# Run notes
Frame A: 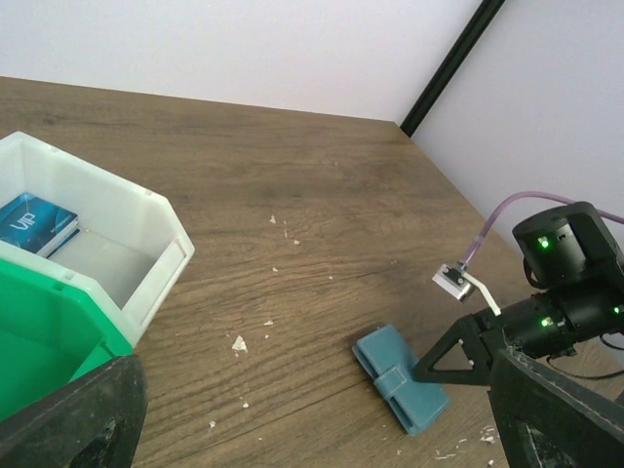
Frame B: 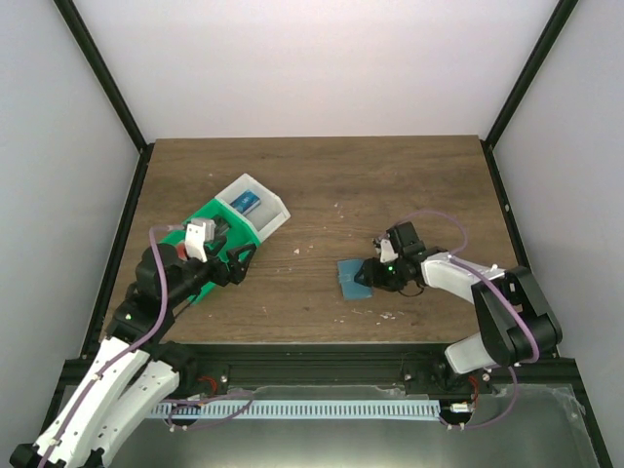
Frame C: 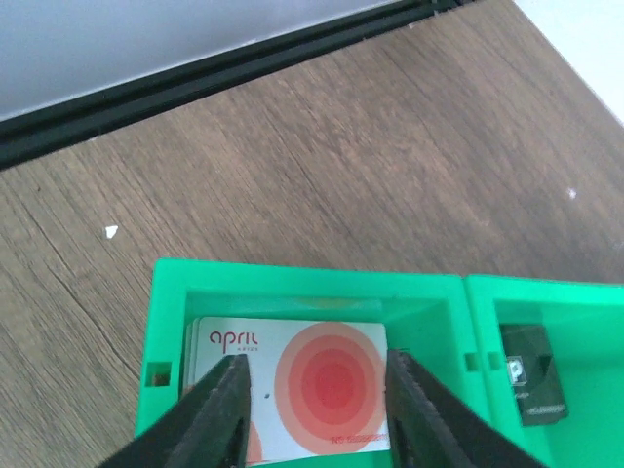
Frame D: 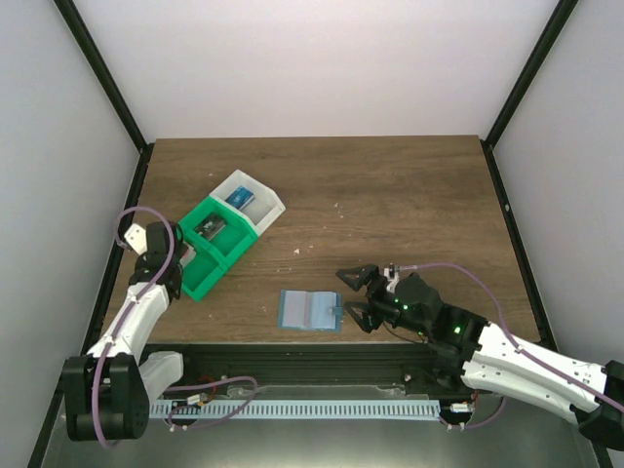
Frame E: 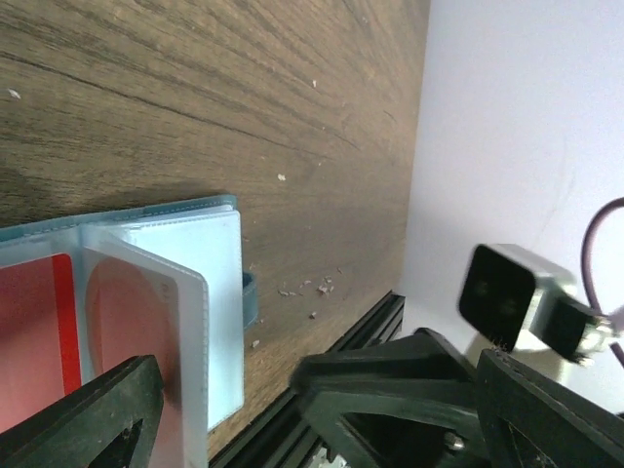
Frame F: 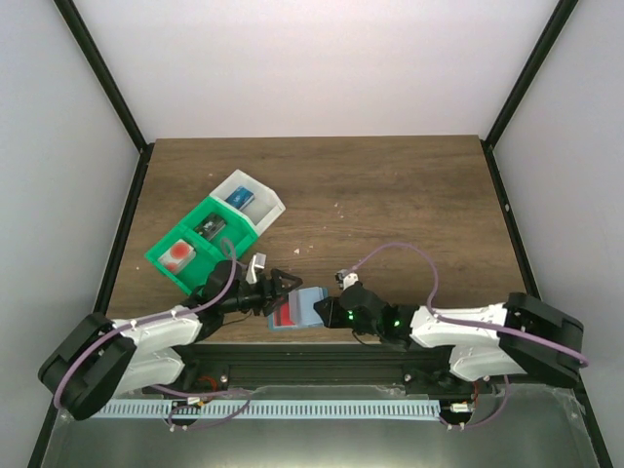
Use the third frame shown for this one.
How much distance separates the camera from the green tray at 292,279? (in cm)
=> 13.4
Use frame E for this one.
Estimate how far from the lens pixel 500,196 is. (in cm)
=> 66.2
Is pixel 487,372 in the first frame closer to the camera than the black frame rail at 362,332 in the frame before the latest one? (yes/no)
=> Yes
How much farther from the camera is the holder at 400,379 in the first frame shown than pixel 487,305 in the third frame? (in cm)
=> 23.9
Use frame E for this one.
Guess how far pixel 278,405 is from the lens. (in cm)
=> 28.0
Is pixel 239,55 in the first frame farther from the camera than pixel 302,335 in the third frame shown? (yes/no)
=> Yes
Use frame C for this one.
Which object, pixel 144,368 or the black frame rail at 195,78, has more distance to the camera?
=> black frame rail at 195,78
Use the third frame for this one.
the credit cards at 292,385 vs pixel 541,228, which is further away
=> pixel 541,228
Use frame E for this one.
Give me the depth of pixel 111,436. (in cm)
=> 7.3
